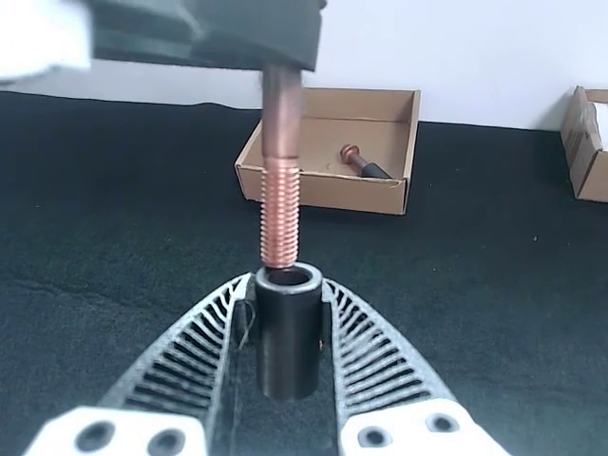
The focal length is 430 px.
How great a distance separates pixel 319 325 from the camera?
12.7 cm

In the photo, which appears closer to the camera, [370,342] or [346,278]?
[370,342]

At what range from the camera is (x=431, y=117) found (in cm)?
49.2

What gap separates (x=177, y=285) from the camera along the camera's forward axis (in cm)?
39.0

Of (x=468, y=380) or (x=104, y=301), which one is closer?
(x=468, y=380)

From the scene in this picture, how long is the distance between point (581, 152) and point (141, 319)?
423 millimetres

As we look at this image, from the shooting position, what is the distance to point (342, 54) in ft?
1.555

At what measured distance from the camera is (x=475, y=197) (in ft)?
1.380

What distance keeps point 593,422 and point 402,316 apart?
0.131m

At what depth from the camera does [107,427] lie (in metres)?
0.075

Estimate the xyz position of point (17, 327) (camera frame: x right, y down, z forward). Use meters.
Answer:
(-0.249, 0.093, 0.379)

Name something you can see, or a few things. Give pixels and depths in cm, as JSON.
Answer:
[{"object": "sleeve", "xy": [287, 334], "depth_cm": 12.3}]

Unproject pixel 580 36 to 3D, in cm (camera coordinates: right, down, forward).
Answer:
(26.0, -17.1, 39.9)

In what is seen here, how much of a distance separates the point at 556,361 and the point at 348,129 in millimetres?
316

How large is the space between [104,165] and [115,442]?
54.0 centimetres

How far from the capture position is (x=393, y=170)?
0.432 m

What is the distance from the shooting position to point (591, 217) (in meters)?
0.379

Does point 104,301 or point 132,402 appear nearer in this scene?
point 132,402
